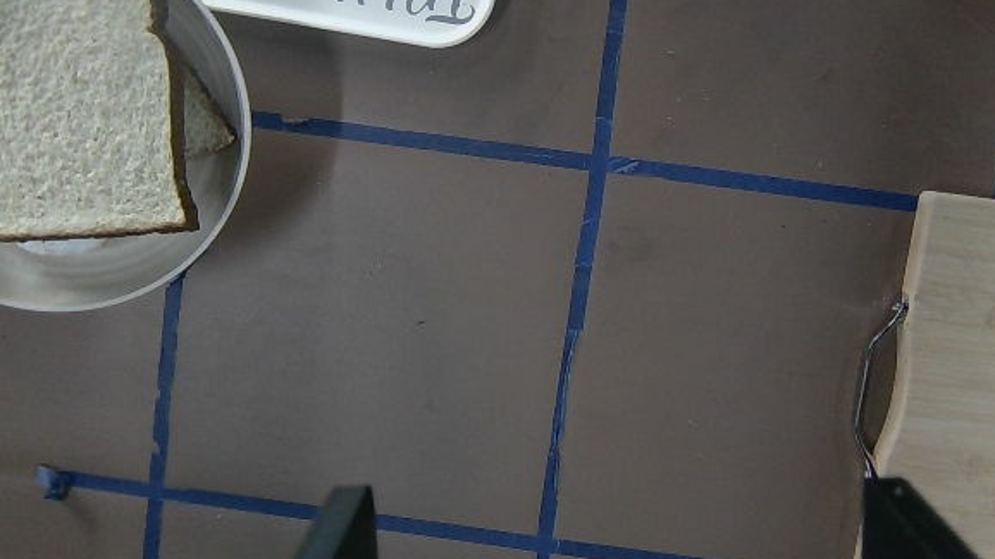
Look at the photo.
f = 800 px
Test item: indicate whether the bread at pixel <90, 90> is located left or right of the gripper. Left
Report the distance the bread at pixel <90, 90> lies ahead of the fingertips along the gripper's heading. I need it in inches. 9.4 inches
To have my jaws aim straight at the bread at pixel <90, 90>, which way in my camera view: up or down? Up
